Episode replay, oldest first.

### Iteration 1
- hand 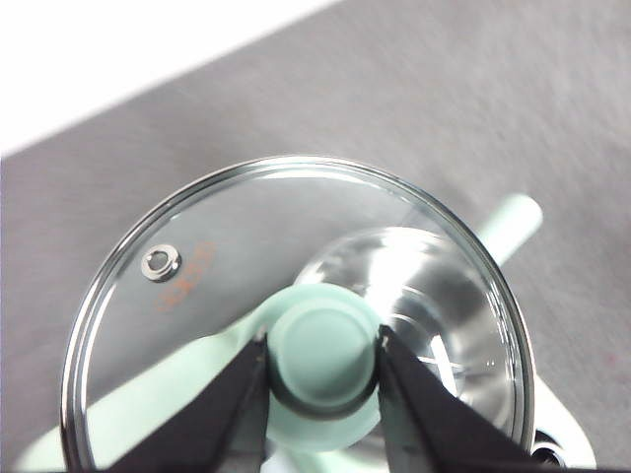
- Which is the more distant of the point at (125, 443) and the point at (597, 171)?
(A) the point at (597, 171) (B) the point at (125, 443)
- A
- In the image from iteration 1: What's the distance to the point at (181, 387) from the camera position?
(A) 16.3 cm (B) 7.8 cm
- A
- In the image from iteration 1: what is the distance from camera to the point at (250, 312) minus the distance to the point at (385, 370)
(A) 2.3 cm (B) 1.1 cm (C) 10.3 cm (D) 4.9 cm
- D

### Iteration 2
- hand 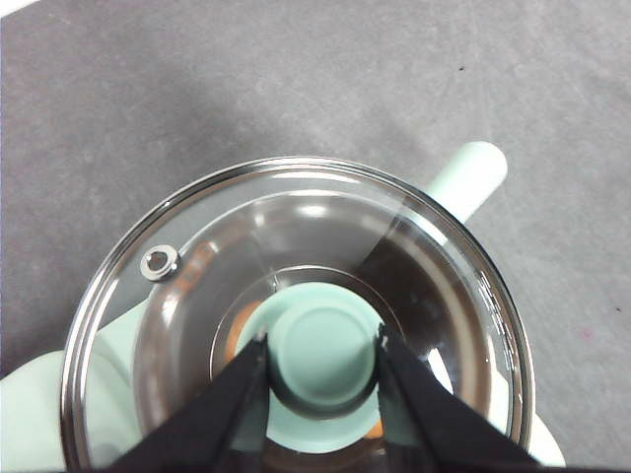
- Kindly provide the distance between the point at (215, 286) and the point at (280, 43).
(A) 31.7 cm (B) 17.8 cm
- A
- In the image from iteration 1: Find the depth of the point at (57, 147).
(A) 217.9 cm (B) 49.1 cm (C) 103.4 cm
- B
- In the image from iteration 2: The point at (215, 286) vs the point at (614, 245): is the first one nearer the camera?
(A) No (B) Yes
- B
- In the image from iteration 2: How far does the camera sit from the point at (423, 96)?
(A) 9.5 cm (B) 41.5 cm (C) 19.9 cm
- B
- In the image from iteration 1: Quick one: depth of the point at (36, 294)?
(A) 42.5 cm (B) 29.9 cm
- A
